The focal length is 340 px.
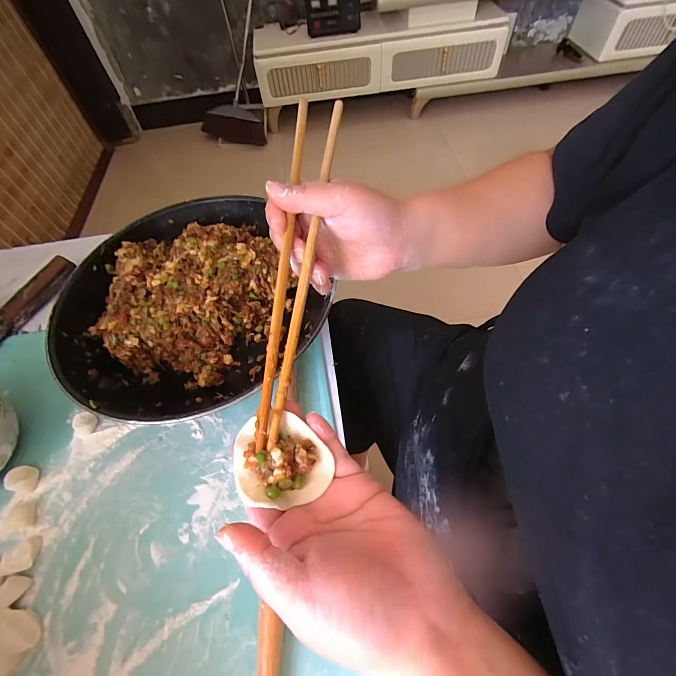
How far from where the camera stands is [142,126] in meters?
2.022

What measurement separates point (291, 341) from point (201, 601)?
261 mm

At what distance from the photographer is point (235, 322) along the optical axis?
432 millimetres

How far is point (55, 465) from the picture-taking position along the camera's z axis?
1.252 feet

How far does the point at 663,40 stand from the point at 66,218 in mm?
2937

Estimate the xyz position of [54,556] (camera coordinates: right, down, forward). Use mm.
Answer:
(-272, 209, 331)

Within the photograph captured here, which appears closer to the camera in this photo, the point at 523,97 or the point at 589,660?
the point at 589,660

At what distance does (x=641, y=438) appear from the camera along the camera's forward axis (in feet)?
0.456

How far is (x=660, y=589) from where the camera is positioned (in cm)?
11.9

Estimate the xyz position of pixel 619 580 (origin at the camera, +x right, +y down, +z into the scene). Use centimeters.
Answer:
(10.5, 9.1, 12.9)

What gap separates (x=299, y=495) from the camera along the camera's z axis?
204 mm

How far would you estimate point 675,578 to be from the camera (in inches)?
4.59

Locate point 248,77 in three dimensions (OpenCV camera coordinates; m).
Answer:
(-0.463, -1.349, 1.783)

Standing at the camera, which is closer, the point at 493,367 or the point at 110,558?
the point at 493,367

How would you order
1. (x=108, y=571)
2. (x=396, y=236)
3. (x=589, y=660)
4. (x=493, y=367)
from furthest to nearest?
1. (x=108, y=571)
2. (x=396, y=236)
3. (x=493, y=367)
4. (x=589, y=660)

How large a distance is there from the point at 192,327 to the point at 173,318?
2.4cm

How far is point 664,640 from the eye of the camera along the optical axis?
0.377ft

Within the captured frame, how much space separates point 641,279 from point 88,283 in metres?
0.517

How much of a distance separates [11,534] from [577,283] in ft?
1.728

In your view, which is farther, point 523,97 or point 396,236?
point 523,97

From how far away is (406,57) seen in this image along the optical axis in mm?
1611

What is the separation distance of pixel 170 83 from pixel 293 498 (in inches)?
93.85

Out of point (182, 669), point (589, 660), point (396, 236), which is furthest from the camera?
point (182, 669)
